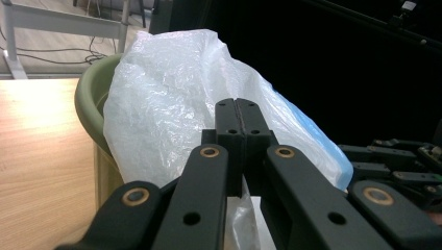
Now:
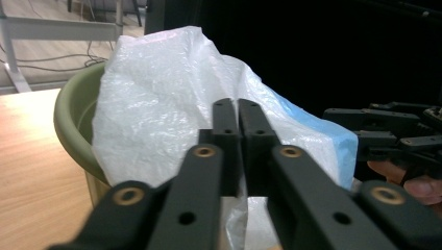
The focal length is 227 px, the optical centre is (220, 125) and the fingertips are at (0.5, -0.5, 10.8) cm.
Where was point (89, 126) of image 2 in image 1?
[102, 110]
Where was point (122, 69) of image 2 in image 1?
[136, 60]
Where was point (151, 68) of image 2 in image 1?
[164, 61]
